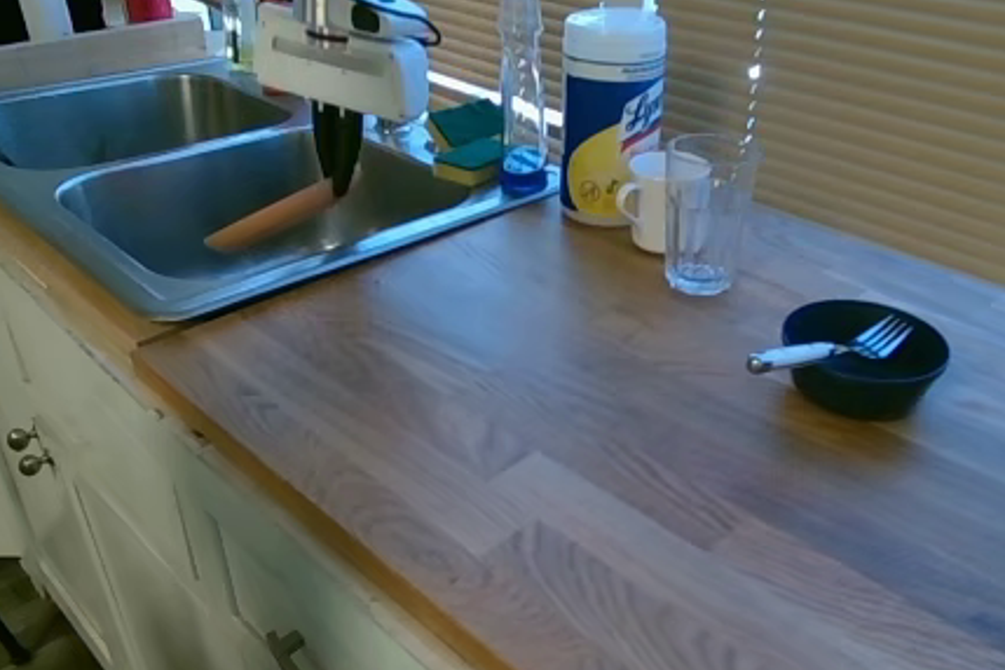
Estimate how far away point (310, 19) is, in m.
0.872
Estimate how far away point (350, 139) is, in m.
0.951
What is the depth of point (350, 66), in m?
0.903
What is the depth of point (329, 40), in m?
0.889
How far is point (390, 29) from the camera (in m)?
0.848
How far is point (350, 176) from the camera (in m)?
0.982
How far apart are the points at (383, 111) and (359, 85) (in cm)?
3.5
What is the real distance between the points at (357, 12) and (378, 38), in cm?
2.9
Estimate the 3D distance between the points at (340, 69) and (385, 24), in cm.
8.4
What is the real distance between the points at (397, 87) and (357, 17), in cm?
7.1
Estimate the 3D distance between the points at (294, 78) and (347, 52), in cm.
7.8
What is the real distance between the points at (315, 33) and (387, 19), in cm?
9.4
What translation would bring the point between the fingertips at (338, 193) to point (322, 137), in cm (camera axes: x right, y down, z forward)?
-1.0, -5.3, -3.1
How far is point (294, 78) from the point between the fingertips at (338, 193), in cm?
12.4
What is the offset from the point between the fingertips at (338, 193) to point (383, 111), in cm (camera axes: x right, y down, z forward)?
6.3, -6.3, -9.1
